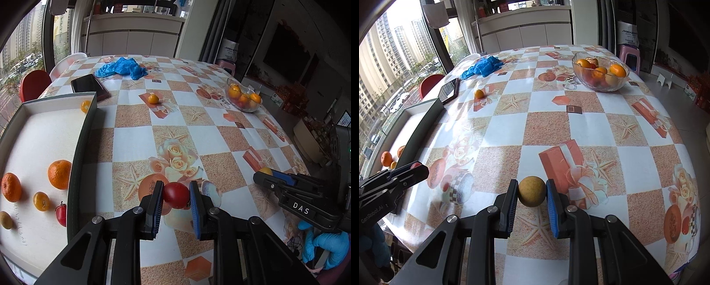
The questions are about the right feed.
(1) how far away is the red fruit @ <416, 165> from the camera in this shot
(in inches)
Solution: 5.0 inches
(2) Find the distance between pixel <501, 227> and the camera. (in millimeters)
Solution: 67 millimeters
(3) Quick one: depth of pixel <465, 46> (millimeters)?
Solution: 1205 millimeters
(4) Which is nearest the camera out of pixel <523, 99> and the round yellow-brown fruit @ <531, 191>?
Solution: The round yellow-brown fruit @ <531, 191>
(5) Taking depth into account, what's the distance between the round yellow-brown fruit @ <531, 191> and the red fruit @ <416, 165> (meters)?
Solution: 0.149 meters
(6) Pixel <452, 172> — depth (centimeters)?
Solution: 17.1 centimeters
